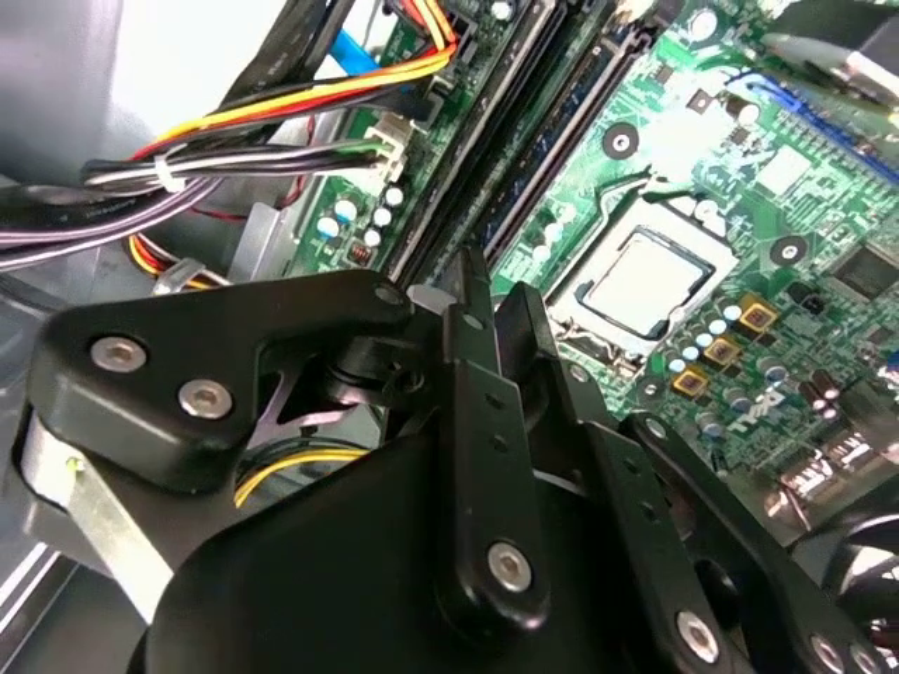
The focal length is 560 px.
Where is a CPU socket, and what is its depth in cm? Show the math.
Position in the image: (653, 266)
Edges: (593, 331), (692, 218)
Apparent size = √((692 − 593)² + (331 − 218)²) = 150 px
Actual size ≈ 5.4 cm
Distance from the camera = focal length × actual size ÷ apparent size = 560 × 5.4 ÷ 150 = 20.2 cm
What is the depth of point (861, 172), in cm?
18.1
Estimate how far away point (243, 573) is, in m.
0.057
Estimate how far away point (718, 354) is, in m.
0.216
